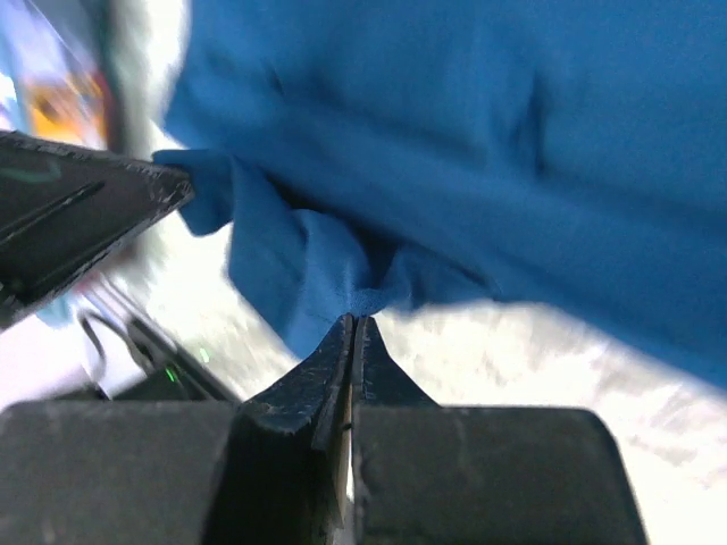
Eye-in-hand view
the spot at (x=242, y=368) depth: 15.9 inches
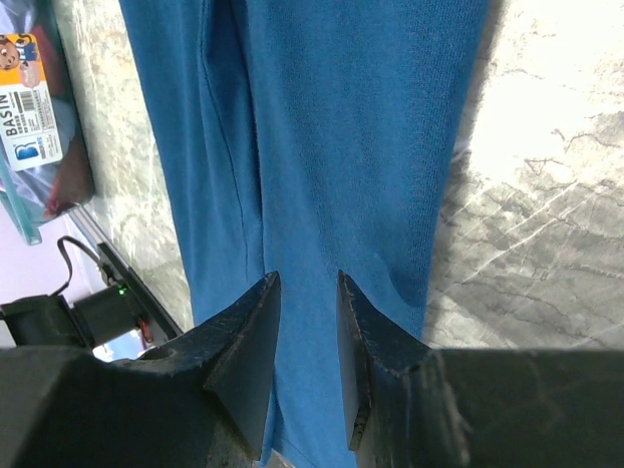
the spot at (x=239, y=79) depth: 7.1 inches
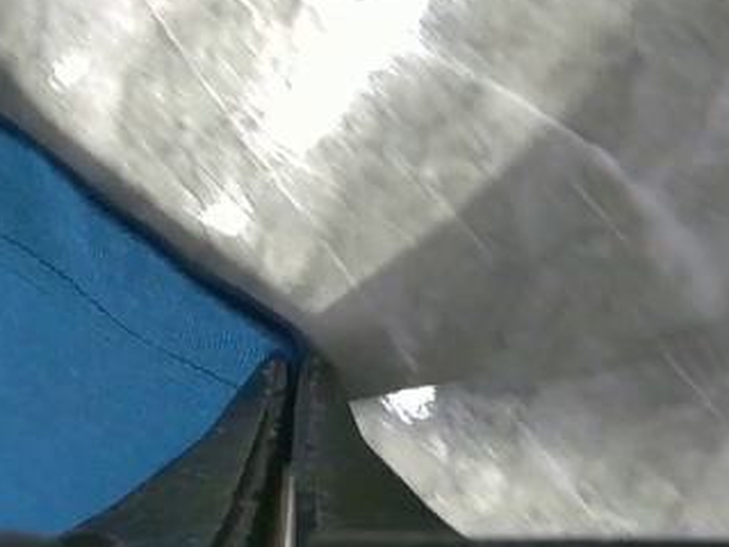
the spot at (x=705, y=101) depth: 3.8 inches
